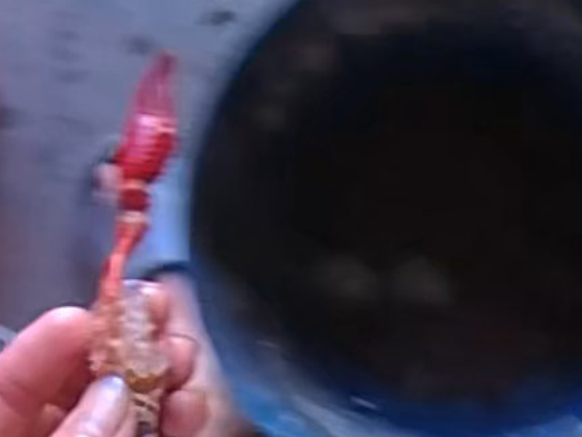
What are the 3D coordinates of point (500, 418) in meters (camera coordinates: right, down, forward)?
(0.129, 0.123, 0.554)

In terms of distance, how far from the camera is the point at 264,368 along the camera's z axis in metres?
0.467

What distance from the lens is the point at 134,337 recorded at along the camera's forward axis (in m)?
0.255

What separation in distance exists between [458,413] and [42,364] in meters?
0.364

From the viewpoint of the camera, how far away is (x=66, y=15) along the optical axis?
0.723 metres

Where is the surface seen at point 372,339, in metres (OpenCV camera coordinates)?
(0.057, 0.084, 0.635)

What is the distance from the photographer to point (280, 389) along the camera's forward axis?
45.9 centimetres

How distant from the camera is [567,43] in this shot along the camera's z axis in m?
0.487

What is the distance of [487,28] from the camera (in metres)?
0.550

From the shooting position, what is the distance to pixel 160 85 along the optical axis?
308 mm

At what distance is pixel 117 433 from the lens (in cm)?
24.3

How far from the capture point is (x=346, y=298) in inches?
24.73

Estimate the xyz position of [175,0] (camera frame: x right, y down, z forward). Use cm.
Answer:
(-8.7, -16.5, 71.3)
